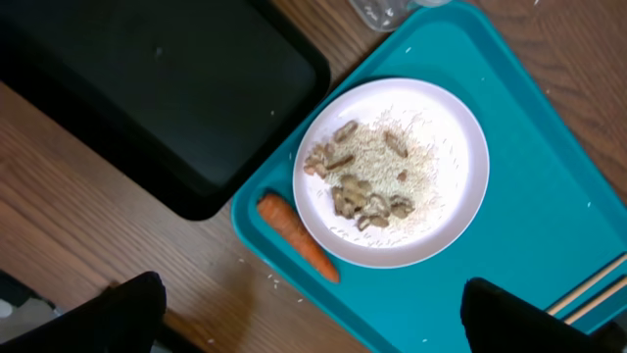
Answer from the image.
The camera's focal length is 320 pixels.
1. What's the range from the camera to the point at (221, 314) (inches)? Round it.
14 inches from the camera.
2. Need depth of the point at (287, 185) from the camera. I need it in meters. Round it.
About 0.32 meters from the camera.
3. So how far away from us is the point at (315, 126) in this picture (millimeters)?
293 millimeters, roughly.
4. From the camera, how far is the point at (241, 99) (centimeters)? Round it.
The depth is 29 centimeters.
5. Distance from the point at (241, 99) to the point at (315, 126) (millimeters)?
They're about 73 millimeters apart.
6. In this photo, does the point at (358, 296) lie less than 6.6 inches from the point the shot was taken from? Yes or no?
no
